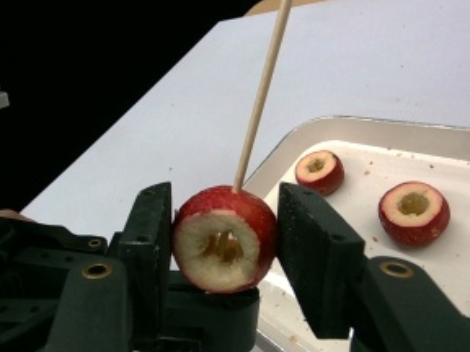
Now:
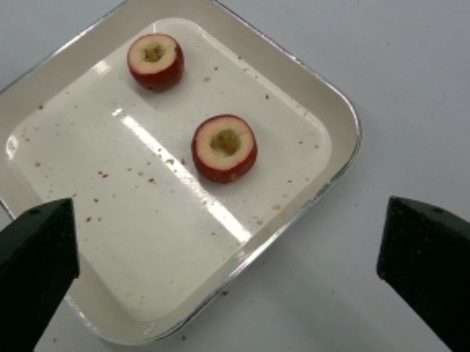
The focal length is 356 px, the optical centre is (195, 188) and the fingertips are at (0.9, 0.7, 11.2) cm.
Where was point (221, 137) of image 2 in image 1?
[405, 203]
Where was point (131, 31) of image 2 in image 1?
[291, 160]
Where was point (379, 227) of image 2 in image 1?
out of view
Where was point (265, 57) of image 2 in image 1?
[412, 139]
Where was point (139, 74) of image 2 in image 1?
[310, 182]
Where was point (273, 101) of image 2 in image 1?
[439, 168]
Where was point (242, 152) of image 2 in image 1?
[433, 206]
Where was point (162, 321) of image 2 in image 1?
out of view
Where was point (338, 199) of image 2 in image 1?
out of view
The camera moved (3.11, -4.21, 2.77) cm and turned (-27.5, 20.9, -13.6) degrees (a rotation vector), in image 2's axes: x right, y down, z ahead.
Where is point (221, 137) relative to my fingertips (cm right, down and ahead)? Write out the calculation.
Same point in image 1: (405, 203)
Lens distortion: small
Corrected for the turn = (405, 203) rotated by (27.5, -20.9, 13.6) degrees = (274, 65)
Parallax in y = 65 − 137 = -72 px
Pixels from centre = 65 − 188 = -123 px
Depth = (focal length × move down − pixels from centre × move ahead) / parallax = (356 × (-4.21) − (-123) × 2.77) / (-72) = (-1498.76 − (-340.71)) / (-72) = -1158.05 / (-72) = 16.1 cm
Right of the camera = (x − centre x) × depth / focal length = (221 − 195) × 16.1 / 356 = 1.2 cm
Down from the camera = (y − centre y) × depth / focal length = (137 − 188) × 16.1 / 356 = -2.3 cm
Offset = (right, down, depth) − fingertips = (1.2, -2.3, 16.1) − (0.9, 0.7, 11.2) = (0.3, -3.0, 4.9) cm
Between the fingers? no
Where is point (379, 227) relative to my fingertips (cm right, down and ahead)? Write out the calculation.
Same point in image 1: out of view, so can't triangulate
Depth by eye ≈ 15.8 cm
Right of the camera = (x − centre x) × depth / focal length = (379 − 195) × 15.8 / 356 = 8.2 cm
Down from the camera = (y − centre y) × depth / focal length = (227 − 188) × 15.8 / 356 = 1.7 cm
Offset = (right, down, depth) − fingertips = (8.2, 1.7, 15.8) − (0.9, 0.7, 11.2) = (7.3, 1.0, 4.6) cm
Between the fingers? no
